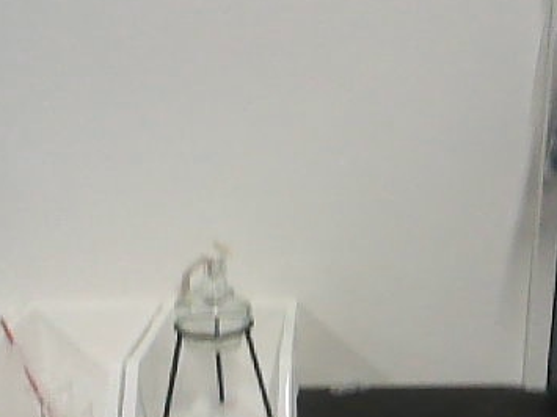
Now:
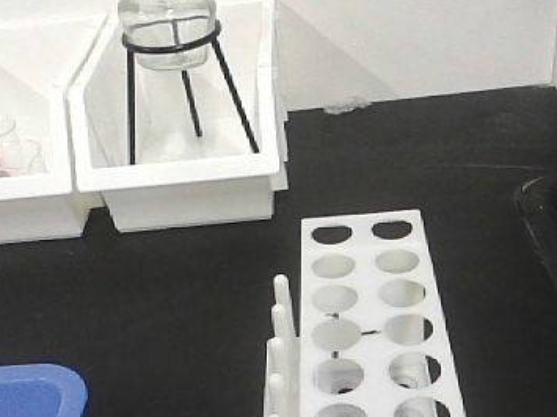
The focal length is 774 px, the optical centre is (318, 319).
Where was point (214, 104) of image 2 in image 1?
[239, 378]
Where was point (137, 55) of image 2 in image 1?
[184, 339]
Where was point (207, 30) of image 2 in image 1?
[243, 324]
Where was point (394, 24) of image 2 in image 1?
[392, 328]
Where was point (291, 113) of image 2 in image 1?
[301, 390]
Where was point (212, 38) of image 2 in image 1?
[246, 330]
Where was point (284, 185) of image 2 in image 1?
out of view
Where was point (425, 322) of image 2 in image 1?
out of view
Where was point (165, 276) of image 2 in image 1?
out of view
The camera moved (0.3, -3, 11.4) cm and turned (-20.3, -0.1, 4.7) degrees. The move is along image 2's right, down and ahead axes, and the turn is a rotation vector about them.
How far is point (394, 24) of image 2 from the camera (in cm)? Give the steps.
Match in image 1: (392, 328)
Lens distortion: small
Corrected for the turn = (392, 328) rotated by (20.3, 0.1, -4.7) degrees = (387, 36)
Shift in y = 36 - 24 = 12 px
Pixels from centre = 36 - 319 = -283 px
Depth = (focal length * move down - pixels from centre * move ahead) / shift = (774 * (-3) - (-283) * 11.4) / 12 = (-2322 - (-3226.2)) / 12 = 904.2 / 12 = 75.4 cm
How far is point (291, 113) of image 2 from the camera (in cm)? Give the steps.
Match in image 1: (301, 390)
Lens distortion: small
Corrected for the turn = (301, 390) rotated by (20.3, 0.1, -4.7) degrees = (296, 112)
Shift in x = 296 - 291 = 5 px, too small to triangulate
Depth by eye ≈ 80.5 cm
